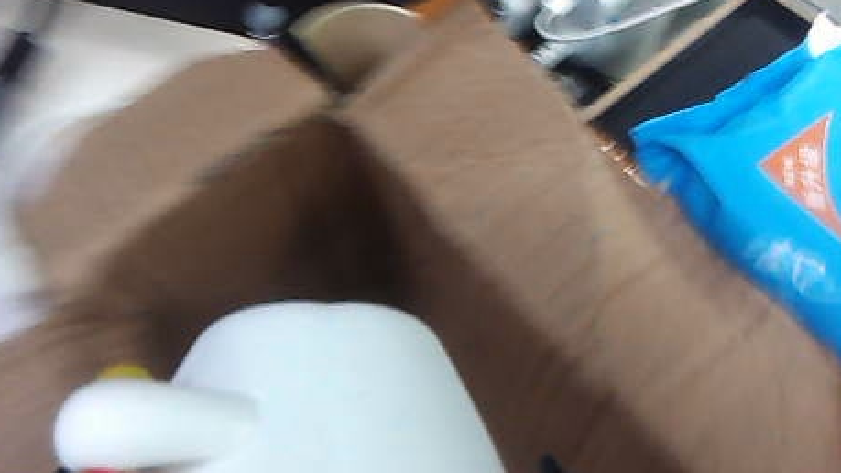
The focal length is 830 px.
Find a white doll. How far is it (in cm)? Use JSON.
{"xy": [334, 464], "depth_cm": 8.1}
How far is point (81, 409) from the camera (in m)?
0.080
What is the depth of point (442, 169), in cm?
24.2
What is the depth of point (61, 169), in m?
0.258
